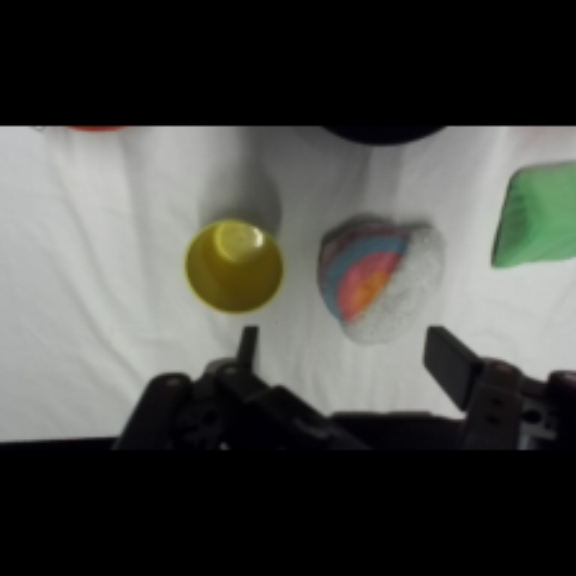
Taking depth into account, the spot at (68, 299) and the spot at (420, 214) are 382 mm apart.
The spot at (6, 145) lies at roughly 274 mm from the camera.
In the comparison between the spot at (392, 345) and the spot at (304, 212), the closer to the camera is the spot at (304, 212).
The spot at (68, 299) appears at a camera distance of 336 mm.
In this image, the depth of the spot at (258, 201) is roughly 303 mm.
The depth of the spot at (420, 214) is 315 mm.
